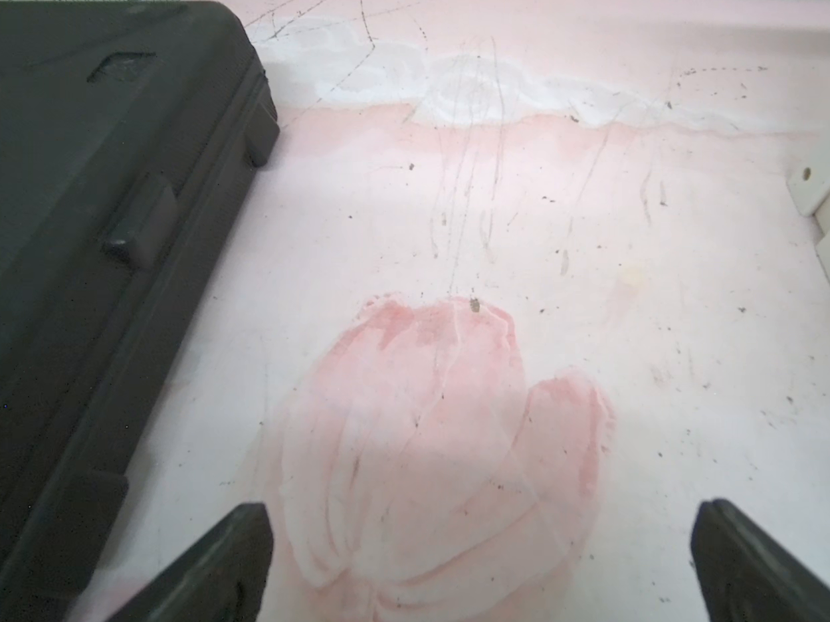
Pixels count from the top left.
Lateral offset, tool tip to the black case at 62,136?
left 13.7 cm
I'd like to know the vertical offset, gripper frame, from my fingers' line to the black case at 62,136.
up 6.0 cm
